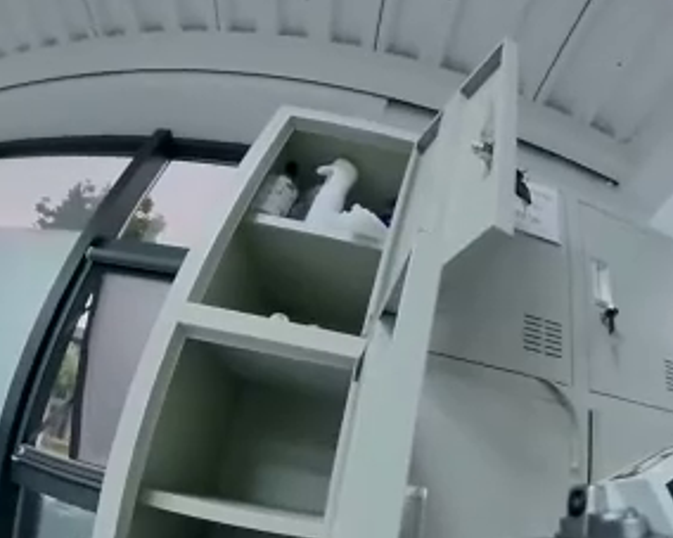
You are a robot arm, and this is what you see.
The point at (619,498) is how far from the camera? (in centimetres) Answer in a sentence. In camera coordinates, the point at (619,498) has a depth of 11.5 centimeters.
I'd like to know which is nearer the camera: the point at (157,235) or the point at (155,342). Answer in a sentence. Of the point at (155,342) and the point at (157,235), the one nearer the lens is the point at (155,342).
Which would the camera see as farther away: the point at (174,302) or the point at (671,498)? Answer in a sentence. Depth comparison of the point at (174,302) and the point at (671,498): the farther is the point at (174,302).
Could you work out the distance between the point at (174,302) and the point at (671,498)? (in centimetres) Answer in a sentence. Measured point to point, the point at (174,302) and the point at (671,498) are 54.6 centimeters apart.
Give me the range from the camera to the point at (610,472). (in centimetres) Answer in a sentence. Relative to the camera, the point at (610,472) sits at a depth of 33.1 centimeters.
